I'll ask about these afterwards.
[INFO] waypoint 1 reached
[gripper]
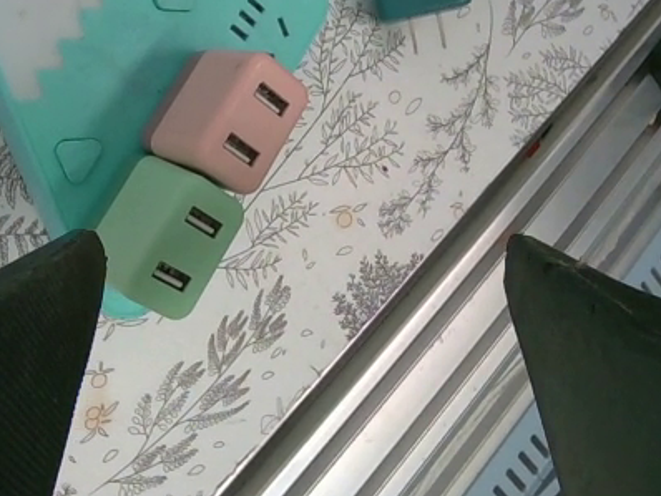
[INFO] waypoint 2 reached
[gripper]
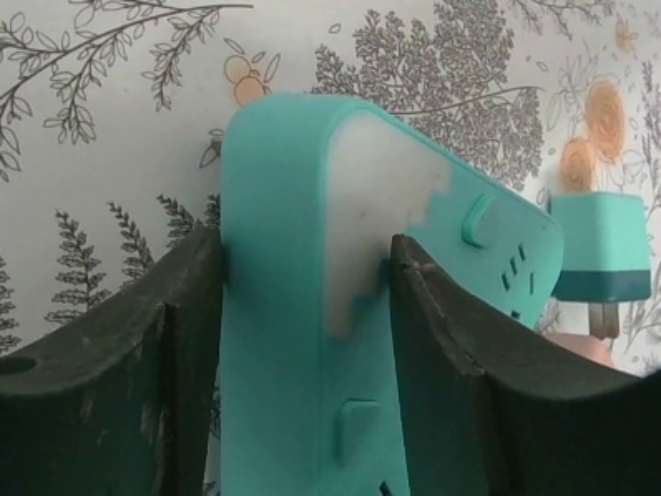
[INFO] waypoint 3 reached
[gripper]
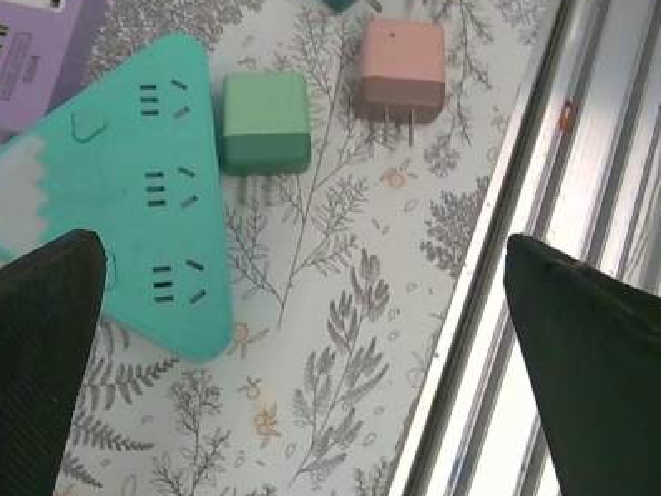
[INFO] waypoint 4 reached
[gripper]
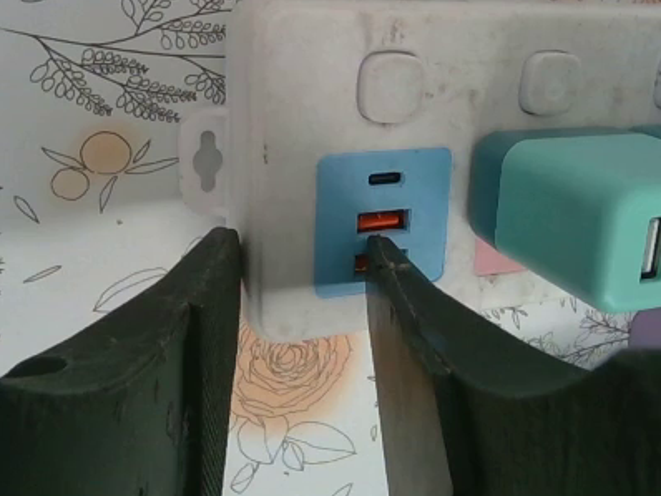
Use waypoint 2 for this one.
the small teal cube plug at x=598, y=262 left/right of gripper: Right.
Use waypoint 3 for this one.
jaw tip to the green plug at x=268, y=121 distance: 16.1 cm.
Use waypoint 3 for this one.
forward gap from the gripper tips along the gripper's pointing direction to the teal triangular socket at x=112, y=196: 8.9 cm.
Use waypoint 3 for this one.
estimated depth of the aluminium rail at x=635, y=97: 34.5 cm.
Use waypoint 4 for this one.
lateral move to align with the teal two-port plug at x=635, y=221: 5.9 cm right.
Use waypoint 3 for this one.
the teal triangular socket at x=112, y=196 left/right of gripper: Left.
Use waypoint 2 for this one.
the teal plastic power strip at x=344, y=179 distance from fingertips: 2.5 cm.
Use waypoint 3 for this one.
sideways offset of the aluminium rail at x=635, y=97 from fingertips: 17.8 cm right.
